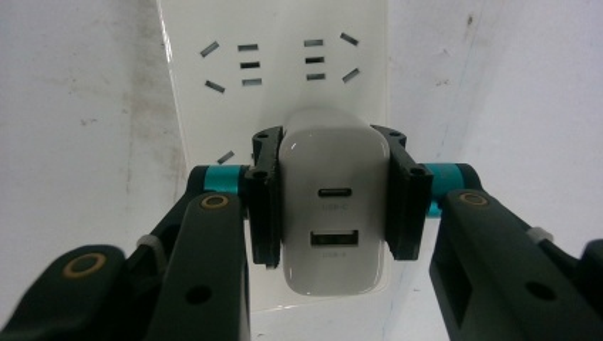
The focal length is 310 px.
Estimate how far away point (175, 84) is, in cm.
11.8
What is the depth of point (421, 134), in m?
0.166
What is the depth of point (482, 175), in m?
0.176
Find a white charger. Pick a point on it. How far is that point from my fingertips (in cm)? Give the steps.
Where the fingertips would meet: pixel (325, 193), depth ≈ 11.2 cm
White charger: pixel (333, 152), depth ≈ 8.8 cm
Ahead = object depth − fingertip depth = 8.8 − 11.2 = -2.4 cm
Right of the fingertips ≈ 0.0 cm
Down from the fingertips ≈ -1.3 cm
Straight-line distance = √(ahead² + right² + down²) = √((-2.4)² + 0.0² + (-1.3)²) = 2.7 cm
